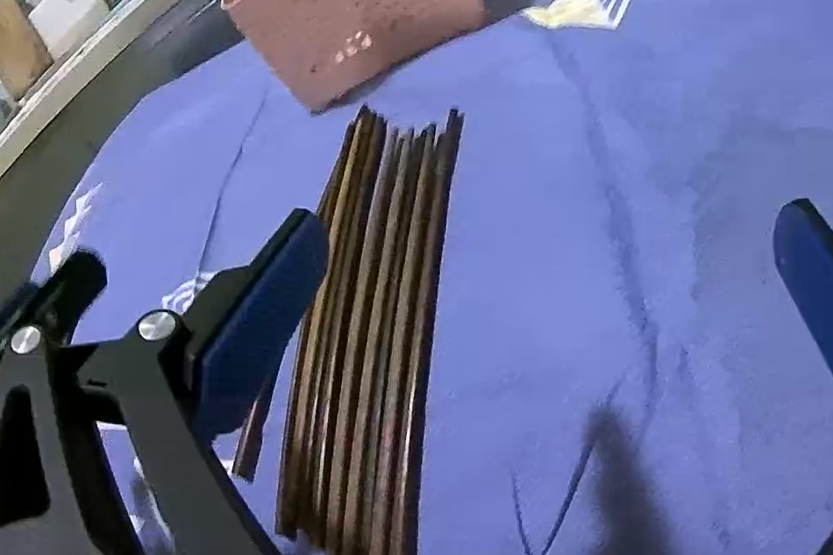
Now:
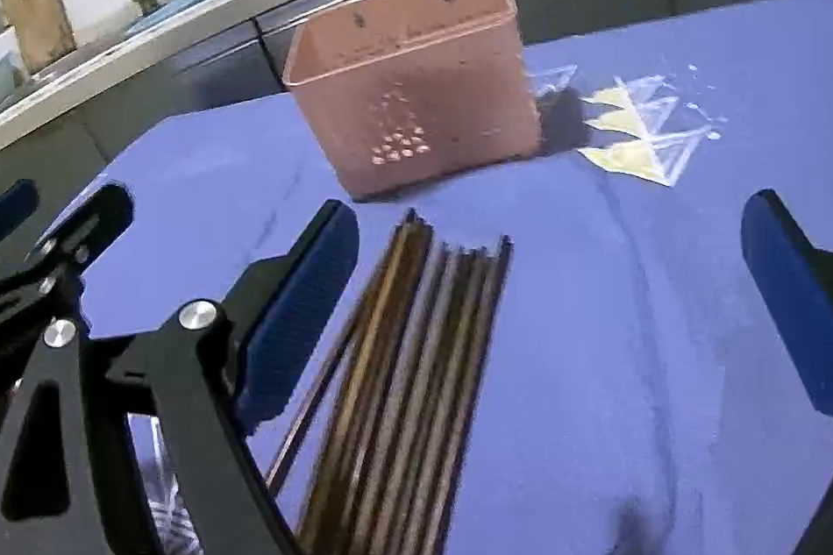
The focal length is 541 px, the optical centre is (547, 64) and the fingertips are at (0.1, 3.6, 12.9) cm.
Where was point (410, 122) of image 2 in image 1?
[351, 19]
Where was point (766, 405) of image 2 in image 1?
[747, 233]
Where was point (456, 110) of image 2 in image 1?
out of view
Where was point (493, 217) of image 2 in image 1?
[441, 94]
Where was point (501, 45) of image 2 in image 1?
out of view
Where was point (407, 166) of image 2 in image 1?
[354, 65]
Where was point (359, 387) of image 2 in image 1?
[324, 298]
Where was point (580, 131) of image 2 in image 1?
out of view
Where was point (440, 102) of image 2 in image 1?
out of view
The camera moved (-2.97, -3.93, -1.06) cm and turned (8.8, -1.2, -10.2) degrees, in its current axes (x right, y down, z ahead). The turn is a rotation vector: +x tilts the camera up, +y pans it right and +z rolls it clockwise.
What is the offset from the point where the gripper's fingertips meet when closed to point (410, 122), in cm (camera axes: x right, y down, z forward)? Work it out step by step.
Match in image 1: (351, 19)
Lens distortion: too large to triangulate
Depth ≈ 35.7 cm
Right of the camera ≈ -9.3 cm
Down from the camera ≈ 3.9 cm
From the fingertips = (right, down, depth) − fingertips = (-9.3, 3.9, 35.7) − (0.1, 3.6, 12.9) = (-9.4, 0.3, 22.8) cm
If I closed now, would that point be between the fingertips? no
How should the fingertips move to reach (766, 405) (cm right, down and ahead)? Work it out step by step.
Match in image 1: (747, 233)
Lens distortion: too large to triangulate
Depth ≈ 18.1 cm
Right of the camera ≈ 9.2 cm
Down from the camera ≈ 14.4 cm
From the fingertips = (right, down, depth) − fingertips = (9.2, 14.4, 18.1) − (0.1, 3.6, 12.9) = (9.1, 10.8, 5.2) cm
If I closed now, would that point be between the fingertips? no
